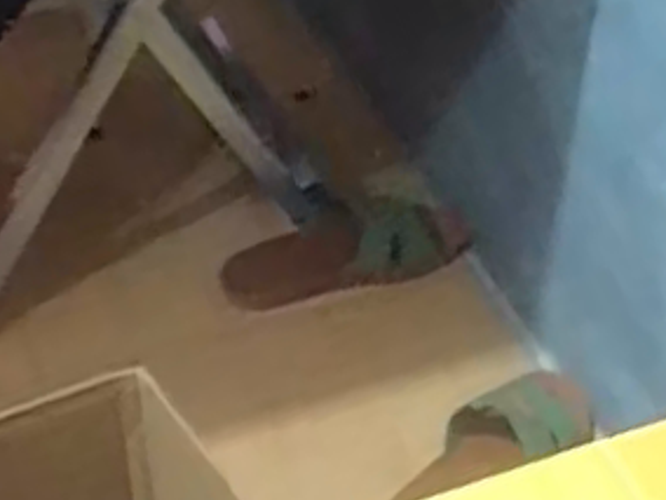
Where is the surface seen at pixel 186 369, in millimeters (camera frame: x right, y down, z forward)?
(-130, 106, 1209)

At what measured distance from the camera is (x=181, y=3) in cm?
136.2

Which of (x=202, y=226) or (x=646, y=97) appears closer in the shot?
(x=646, y=97)

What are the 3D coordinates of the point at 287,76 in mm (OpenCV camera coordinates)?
(-49, -187, 1458)

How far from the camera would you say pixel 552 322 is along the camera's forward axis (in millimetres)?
1193

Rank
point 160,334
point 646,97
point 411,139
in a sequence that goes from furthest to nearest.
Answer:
point 411,139
point 160,334
point 646,97

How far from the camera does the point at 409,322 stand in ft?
4.09

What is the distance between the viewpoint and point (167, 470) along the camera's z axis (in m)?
0.88

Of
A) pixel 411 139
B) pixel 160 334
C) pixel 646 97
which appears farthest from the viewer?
pixel 411 139

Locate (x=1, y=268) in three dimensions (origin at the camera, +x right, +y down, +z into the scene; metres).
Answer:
(-0.293, 0.016, 1.199)

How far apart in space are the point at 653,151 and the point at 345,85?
0.50 m

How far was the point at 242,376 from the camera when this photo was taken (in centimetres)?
121.3

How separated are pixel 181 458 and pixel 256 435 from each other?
31.1cm

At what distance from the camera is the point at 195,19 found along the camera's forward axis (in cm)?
137.2

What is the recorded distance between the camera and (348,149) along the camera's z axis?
1.39 m

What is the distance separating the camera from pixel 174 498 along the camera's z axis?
2.925 ft

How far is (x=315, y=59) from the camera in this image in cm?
144.8

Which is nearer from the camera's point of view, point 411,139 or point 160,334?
point 160,334

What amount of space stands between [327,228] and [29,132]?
346mm

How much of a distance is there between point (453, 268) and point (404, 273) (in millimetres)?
47

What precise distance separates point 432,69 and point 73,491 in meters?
0.63

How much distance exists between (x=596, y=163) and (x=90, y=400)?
454 millimetres
